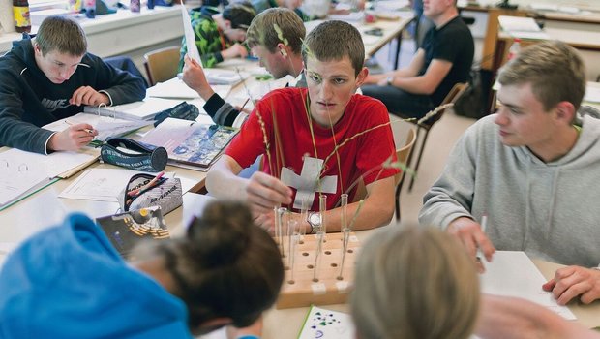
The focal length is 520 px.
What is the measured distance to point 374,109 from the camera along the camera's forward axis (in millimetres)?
1785

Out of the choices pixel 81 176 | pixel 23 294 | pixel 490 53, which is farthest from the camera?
pixel 490 53

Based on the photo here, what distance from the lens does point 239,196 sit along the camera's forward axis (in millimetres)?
1477

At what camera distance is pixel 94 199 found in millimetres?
1659

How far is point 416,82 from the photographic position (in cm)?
355

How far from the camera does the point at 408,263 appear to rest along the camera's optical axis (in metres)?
0.61

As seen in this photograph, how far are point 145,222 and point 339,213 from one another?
56 centimetres

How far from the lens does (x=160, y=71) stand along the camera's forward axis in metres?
3.27

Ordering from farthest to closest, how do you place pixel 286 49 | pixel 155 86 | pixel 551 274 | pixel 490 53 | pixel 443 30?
1. pixel 490 53
2. pixel 443 30
3. pixel 155 86
4. pixel 286 49
5. pixel 551 274

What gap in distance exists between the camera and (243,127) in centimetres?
180

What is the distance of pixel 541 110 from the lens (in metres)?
1.43

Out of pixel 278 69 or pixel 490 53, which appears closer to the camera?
pixel 278 69

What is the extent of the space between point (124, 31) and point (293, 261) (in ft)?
10.4

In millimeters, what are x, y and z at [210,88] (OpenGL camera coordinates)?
(-394, 356, -2273)

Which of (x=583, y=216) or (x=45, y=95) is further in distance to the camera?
(x=45, y=95)

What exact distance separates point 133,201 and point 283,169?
0.50 metres

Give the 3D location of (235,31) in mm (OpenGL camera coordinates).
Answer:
(-461, 988, -3699)

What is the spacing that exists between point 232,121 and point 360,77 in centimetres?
68

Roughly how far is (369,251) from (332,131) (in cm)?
111

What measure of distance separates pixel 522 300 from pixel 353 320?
53 centimetres

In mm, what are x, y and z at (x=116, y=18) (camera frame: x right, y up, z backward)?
(-1334, 1095, -3758)

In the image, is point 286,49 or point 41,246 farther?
point 286,49

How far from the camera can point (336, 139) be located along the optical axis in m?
1.76
